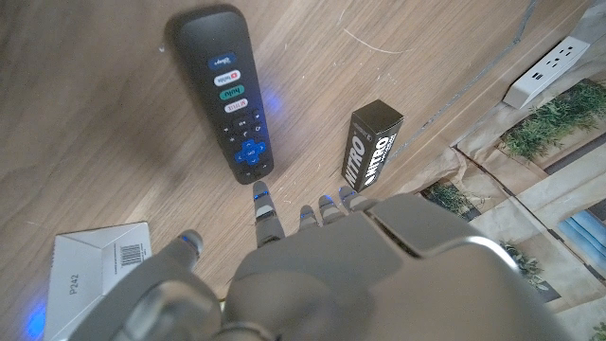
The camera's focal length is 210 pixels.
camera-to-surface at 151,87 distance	133 millimeters
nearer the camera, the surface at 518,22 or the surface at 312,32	The surface at 312,32
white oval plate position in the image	No white oval plate in view
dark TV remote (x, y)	227,90
